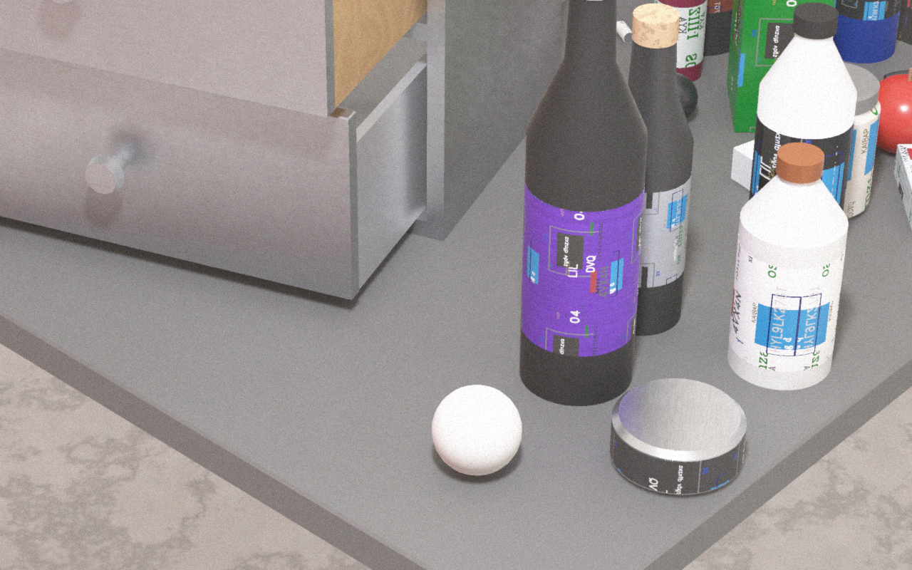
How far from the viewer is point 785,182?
147.6 cm

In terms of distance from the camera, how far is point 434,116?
5.349 feet

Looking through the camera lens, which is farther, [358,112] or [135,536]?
[135,536]

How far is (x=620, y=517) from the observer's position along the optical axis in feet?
4.664

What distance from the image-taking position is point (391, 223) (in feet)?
5.375

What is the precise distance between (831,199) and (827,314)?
3.10 inches

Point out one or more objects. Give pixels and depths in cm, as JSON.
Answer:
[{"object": "can", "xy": [677, 437], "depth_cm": 143.3}]

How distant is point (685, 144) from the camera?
1.518m

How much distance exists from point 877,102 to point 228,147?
479 mm

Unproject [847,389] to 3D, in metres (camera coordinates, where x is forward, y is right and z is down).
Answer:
(1.536, 0.260, 0.069)

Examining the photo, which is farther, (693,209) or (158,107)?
(693,209)

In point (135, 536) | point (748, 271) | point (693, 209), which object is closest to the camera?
point (748, 271)

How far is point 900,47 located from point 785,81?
1.334 feet

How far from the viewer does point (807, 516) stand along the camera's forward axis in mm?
2626

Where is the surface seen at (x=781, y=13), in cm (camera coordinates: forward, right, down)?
(176.3, 24.8, -20.8)

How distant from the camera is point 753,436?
1.492m

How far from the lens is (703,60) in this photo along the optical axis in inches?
75.71

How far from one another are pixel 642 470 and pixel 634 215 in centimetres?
16.0
